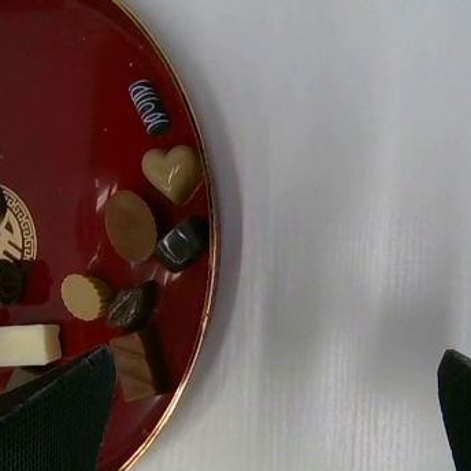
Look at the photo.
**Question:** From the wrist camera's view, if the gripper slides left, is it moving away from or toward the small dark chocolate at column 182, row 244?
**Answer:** toward

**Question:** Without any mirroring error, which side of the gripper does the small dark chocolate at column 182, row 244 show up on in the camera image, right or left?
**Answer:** left

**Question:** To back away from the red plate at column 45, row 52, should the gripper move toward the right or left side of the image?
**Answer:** right

